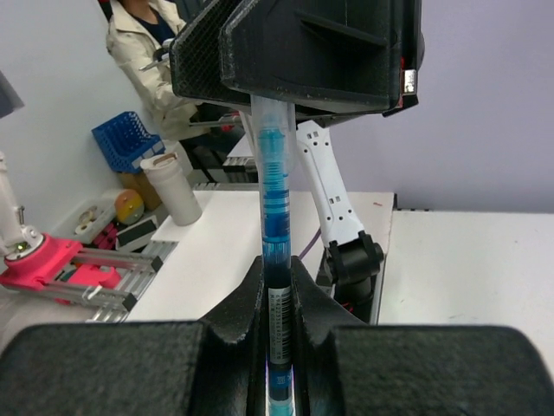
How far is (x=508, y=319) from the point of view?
53.0 centimetres

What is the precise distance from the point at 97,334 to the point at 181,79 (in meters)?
0.069

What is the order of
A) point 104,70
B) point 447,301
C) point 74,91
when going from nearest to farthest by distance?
point 447,301 < point 74,91 < point 104,70

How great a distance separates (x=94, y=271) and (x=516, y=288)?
91.3 cm

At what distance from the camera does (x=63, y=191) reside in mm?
2127

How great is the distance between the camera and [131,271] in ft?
2.701

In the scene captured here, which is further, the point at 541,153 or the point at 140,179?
the point at 140,179

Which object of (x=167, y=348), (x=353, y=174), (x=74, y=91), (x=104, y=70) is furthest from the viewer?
(x=104, y=70)

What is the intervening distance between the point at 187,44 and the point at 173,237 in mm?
848

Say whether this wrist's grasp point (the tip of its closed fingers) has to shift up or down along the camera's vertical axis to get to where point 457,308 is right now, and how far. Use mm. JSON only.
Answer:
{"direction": "down", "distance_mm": 142}

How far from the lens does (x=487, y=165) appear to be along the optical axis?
0.690 m

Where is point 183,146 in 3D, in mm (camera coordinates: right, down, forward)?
(-570, -383, 1940)

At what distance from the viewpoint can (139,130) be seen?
246.7 centimetres

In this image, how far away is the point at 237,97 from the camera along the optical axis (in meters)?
0.100

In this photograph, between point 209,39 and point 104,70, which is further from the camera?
point 104,70

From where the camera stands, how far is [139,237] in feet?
7.036

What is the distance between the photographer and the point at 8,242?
800mm

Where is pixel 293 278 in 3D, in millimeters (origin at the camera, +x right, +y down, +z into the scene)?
(3, 22, 113)

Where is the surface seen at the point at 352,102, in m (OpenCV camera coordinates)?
(0.025, -0.040, 0.123)

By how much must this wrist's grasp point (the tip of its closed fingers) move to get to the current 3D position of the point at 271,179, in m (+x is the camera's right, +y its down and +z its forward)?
(-0.002, -0.028, -0.049)

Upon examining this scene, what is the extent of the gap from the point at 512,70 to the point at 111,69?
8.190 ft

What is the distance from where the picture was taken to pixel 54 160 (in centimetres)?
206.3

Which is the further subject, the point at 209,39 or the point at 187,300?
the point at 187,300

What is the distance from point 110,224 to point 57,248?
1469 millimetres

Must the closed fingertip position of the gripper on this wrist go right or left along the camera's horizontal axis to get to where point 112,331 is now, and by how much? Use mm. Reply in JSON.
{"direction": "left", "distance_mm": 16}

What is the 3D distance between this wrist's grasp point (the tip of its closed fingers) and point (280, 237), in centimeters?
4.5

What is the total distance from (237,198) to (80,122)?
5.913 feet
